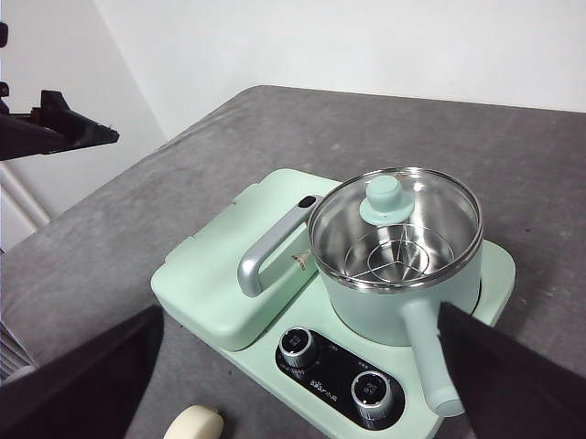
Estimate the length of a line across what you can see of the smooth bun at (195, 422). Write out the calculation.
Physical size ~ 5.0 cm
Opposite edges: (172, 422), (223, 422)
Size in pixels = 223 - 172 = 51 px
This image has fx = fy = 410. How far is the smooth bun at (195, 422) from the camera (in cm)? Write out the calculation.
Depth = focal length * physical size / size in pixels = 410 * 5.0 / 51 = 40.2 cm
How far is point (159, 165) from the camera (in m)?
0.898
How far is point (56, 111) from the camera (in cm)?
36.8
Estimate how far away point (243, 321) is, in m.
0.413
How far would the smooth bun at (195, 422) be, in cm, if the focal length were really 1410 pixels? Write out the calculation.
Depth = focal length * physical size / size in pixels = 1410 * 5.0 / 51 = 138.2 cm
